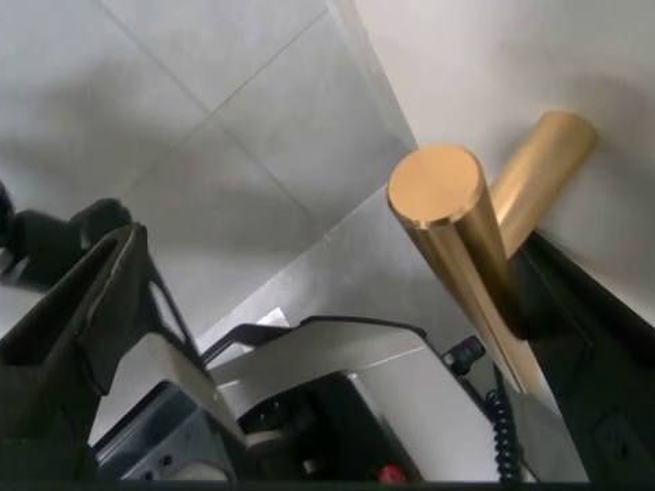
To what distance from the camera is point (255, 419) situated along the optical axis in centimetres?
58.6

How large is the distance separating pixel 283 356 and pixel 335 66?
1.424 feet

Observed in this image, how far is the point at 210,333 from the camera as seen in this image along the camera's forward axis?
0.97 m

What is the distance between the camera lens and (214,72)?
1.926ft

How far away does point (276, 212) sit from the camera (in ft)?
2.68

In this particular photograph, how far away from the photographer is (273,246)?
2.871 ft

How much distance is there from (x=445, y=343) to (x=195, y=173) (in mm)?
472

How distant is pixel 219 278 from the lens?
871 mm

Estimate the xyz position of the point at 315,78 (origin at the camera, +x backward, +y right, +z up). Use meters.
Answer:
(-0.667, -0.019, 0.248)

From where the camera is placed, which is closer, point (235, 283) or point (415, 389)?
point (415, 389)

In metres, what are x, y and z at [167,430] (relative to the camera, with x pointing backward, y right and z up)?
(-0.362, -0.134, -0.154)

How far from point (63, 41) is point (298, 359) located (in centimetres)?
49.3

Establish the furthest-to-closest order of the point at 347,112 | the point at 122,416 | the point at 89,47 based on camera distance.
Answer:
the point at 347,112
the point at 89,47
the point at 122,416

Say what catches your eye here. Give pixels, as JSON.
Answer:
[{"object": "handle", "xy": [468, 233]}]

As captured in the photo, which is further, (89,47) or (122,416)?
(89,47)

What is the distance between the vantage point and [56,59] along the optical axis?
49.9cm

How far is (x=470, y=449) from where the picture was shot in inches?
18.63

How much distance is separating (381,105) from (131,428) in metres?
0.61
